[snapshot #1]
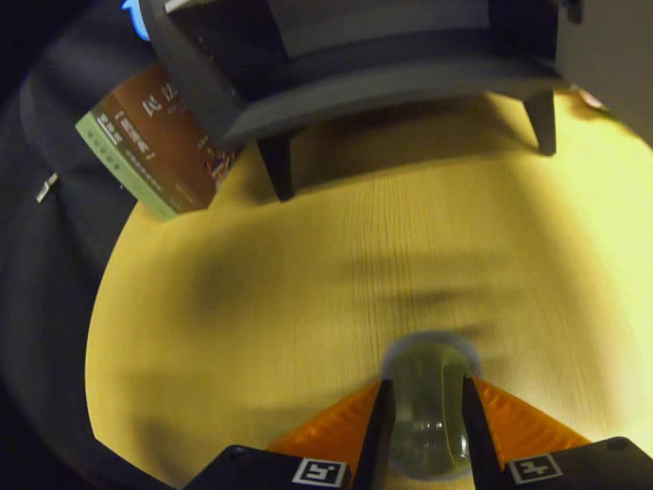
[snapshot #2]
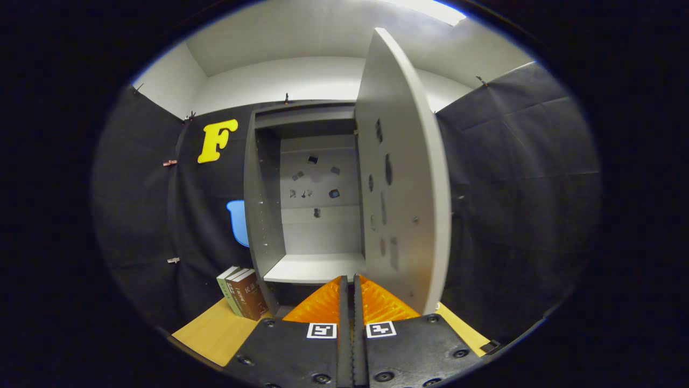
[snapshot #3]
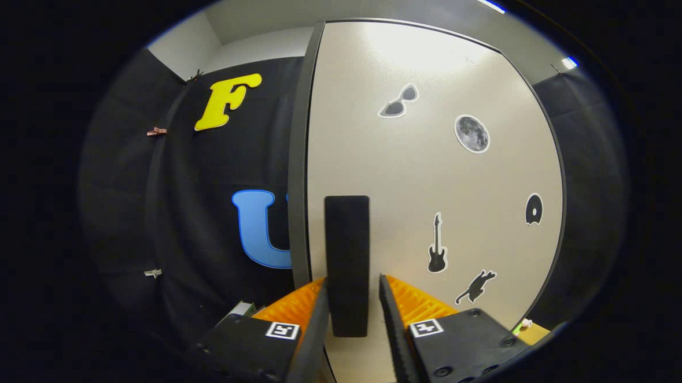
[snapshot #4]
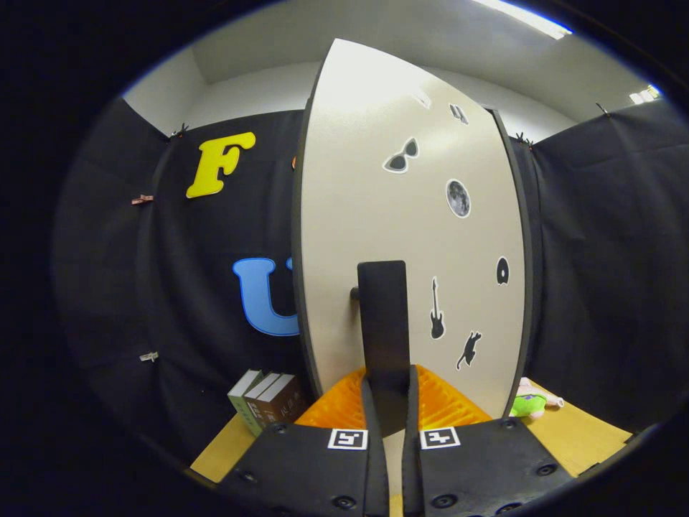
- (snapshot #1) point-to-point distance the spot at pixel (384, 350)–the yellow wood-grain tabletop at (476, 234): 14.6 centimetres
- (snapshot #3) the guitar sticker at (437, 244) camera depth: 14.9 centimetres
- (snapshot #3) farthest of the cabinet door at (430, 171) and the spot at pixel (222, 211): the spot at pixel (222, 211)
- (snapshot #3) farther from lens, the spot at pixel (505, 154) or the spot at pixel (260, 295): the spot at pixel (260, 295)
